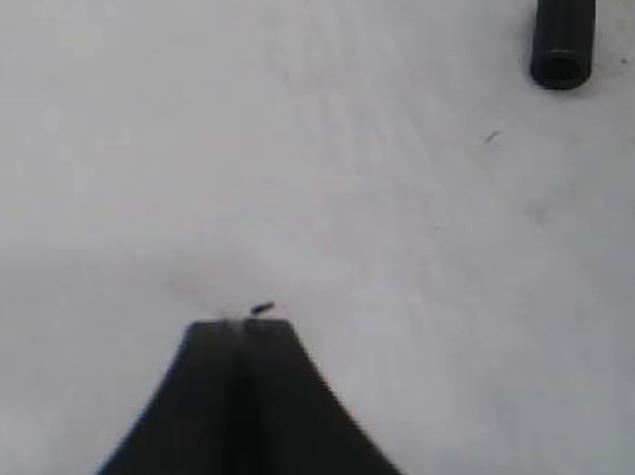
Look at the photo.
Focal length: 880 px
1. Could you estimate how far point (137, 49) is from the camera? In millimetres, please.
254
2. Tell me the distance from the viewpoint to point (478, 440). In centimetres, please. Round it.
22
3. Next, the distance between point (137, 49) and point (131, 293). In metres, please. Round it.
0.08
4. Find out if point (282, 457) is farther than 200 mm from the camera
no
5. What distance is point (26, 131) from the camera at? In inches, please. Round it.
9
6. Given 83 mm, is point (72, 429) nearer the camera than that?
no
